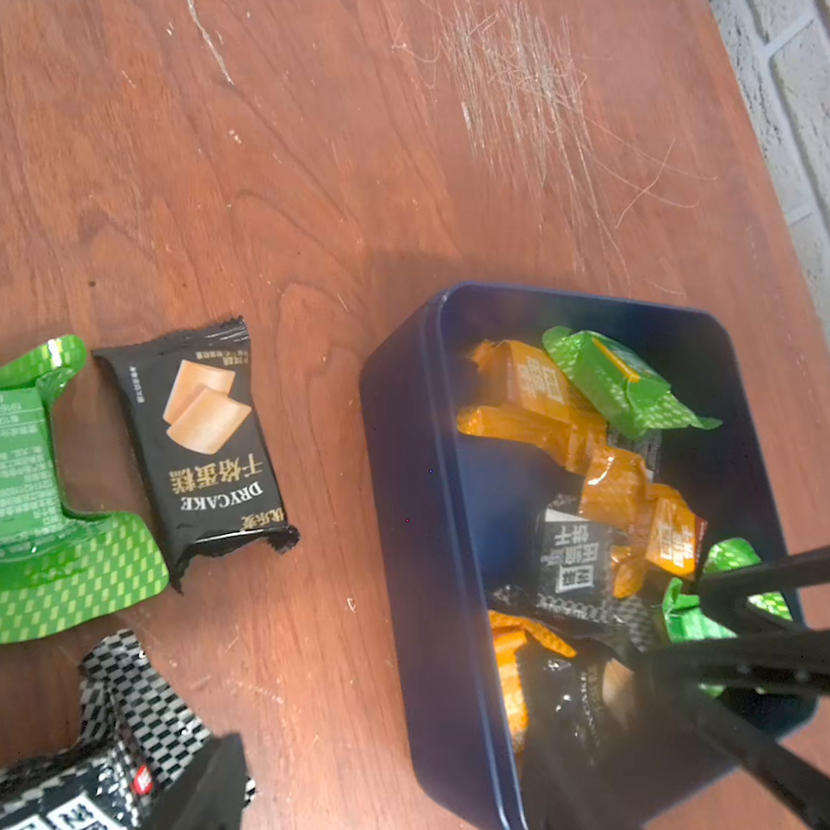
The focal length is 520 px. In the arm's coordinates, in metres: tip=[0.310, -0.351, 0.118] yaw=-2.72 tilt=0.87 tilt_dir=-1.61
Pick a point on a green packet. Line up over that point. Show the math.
Green packet: at (15, 568)
Spot straight below the gripper: (254, 688)
Error right in the image ≈ -0.073 m
Error up in the image ≈ 0.035 m
Image right, in the arm's axes = (cos(yaw), sin(yaw)) = (cos(-2.72), sin(-2.72)) = (-0.912, -0.409)
Image up, in the arm's axes = (-sin(yaw), cos(yaw)) = (0.409, -0.912)
Move = error right × image right + error up × image up = -0.073 × (-0.912, -0.409) + 0.035 × (0.409, -0.912) = (0.081, -0.002) m
Target = tip + move = (0.310, -0.351) + (0.081, -0.002) = (0.391, -0.353) m
Length of the move = √(0.081² + (-0.002)²) = 0.081 m
Already lined up (within 0.02 m)? 0.081 ≥ 0.02, so no
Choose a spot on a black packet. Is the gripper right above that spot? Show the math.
Black packet: at (211, 484)
Spot straight below the gripper: (254, 688)
Error right in the image ≈ -0.023 m
Error up in the image ≈ 0.062 m
Image right, in the arm's axes = (cos(yaw), sin(yaw)) = (cos(-2.72), sin(-2.72)) = (-0.912, -0.409)
Image up, in the arm's axes = (-sin(yaw), cos(yaw)) = (0.409, -0.912)
Move = error right × image right + error up × image up = -0.023 × (-0.912, -0.409) + 0.062 × (0.409, -0.912) = (0.046, -0.047) m
Target = tip + move = (0.310, -0.351) + (0.046, -0.047) = (0.356, -0.398) m
Length of the move = √(0.046² + (-0.047)²) = 0.066 m
Lined up (within 0.02 m)? 0.066 ≥ 0.02, so no
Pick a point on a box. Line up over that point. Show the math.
Box: at (418, 368)
Spot straight below the gripper: (254, 688)
Error right in the image ≈ 0.041 m
Error up in the image ≈ 0.102 m
Image right, in the arm's axes = (cos(yaw), sin(yaw)) = (cos(-2.72), sin(-2.72)) = (-0.912, -0.409)
Image up, in the arm's axes = (-sin(yaw), cos(yaw)) = (0.409, -0.912)
Move = error right × image right + error up × image up = 0.041 × (-0.912, -0.409) + 0.102 × (0.409, -0.912) = (0.004, -0.110) m
Target = tip + move = (0.310, -0.351) + (0.004, -0.110) = (0.314, -0.461) m
Length of the move = √(0.004² + (-0.110)²) = 0.110 m
Already lined up (within 0.02 m)? 0.110 ≥ 0.02, so no
